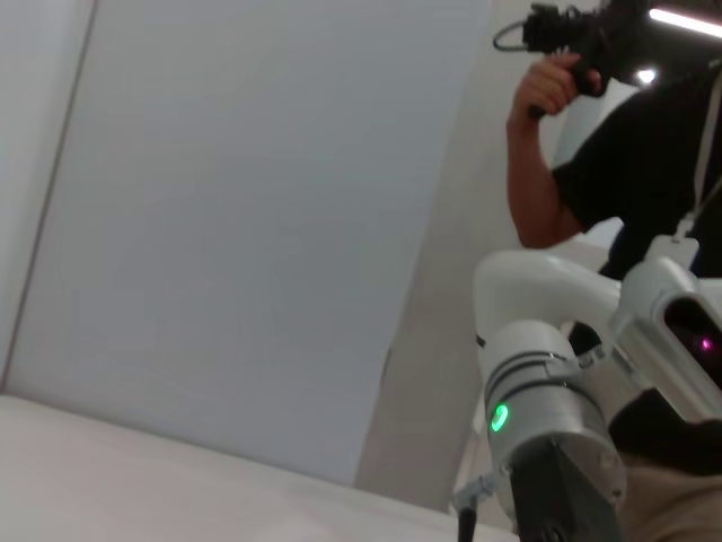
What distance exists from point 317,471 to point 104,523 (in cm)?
30.2

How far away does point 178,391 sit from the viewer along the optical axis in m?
0.767

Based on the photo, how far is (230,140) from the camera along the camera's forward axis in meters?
0.741

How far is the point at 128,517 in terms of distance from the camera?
54.5cm

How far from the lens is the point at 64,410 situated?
2.464ft

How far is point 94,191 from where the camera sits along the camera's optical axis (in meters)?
0.739

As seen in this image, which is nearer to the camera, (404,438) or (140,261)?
(140,261)

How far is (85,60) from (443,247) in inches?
22.67

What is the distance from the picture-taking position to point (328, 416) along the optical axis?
78.9 centimetres

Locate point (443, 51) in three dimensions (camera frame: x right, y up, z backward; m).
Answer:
(0.097, 0.239, -0.740)

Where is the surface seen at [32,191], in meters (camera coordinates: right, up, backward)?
(-0.337, 0.087, -0.729)

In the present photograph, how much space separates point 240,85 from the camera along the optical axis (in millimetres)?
736

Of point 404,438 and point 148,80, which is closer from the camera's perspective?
point 148,80

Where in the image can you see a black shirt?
(632,147)

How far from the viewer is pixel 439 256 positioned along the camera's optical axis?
42.19 inches

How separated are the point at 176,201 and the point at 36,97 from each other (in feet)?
0.551

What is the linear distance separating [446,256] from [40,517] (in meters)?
0.709
